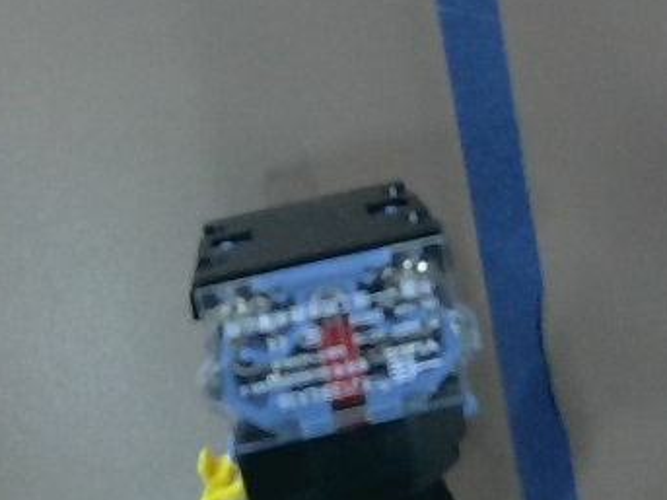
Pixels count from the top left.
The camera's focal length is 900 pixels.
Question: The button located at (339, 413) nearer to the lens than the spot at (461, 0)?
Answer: yes

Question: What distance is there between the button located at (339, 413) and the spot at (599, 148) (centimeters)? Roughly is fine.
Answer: 7 centimeters

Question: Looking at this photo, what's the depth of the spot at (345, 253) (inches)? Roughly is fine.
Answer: 5 inches

